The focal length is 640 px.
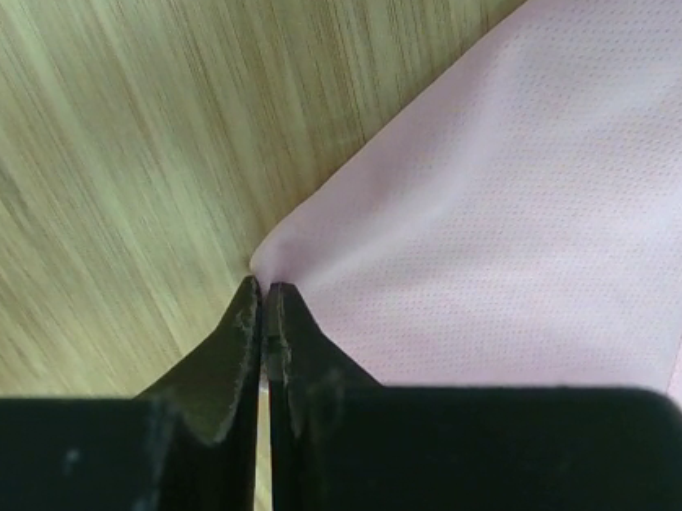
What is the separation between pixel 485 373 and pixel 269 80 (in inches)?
4.09

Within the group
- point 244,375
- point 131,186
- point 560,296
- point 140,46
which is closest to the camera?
point 244,375

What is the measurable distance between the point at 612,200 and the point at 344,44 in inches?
2.85

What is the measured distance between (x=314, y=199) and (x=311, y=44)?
0.037 meters

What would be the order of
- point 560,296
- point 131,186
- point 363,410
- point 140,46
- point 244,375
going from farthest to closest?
point 560,296 > point 131,186 > point 140,46 > point 244,375 > point 363,410

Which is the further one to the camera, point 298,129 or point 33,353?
point 33,353

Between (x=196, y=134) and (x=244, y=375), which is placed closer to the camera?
(x=244, y=375)

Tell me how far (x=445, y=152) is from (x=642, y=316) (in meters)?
0.078

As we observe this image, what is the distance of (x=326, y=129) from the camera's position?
138 mm

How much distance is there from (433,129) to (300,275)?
0.048 meters

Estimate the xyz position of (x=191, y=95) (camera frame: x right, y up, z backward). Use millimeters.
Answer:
(-31, 34, -130)

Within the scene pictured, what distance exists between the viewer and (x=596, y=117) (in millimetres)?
138

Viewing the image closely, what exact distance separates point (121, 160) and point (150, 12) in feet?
0.114

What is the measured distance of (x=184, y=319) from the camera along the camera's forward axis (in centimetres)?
16.9

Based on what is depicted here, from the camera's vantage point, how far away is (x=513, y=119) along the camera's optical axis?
0.137 meters

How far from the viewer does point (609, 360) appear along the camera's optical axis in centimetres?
18.6

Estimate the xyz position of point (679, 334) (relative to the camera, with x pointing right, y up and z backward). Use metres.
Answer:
(0.091, -0.021, -0.183)

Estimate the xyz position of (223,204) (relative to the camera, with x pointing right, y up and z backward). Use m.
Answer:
(-0.028, 0.012, -0.148)

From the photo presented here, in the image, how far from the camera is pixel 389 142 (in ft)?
0.459

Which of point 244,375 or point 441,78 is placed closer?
point 244,375

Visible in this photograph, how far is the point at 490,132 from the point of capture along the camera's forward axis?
0.453 feet

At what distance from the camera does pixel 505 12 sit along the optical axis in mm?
126

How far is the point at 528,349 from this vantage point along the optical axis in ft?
0.591
